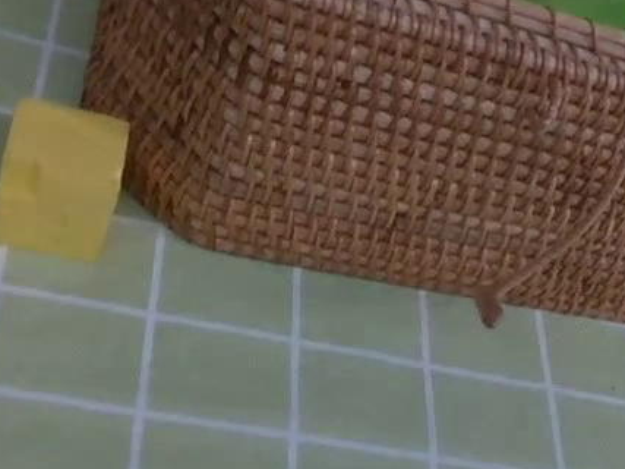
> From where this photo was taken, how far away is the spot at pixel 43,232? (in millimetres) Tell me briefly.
I'd estimate 447 millimeters.
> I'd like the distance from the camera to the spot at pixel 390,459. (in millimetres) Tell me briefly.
About 442 millimeters from the camera.
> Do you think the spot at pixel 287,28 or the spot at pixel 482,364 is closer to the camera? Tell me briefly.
The spot at pixel 287,28 is the nearer one.
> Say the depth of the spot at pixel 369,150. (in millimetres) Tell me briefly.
It's about 442 millimeters away.
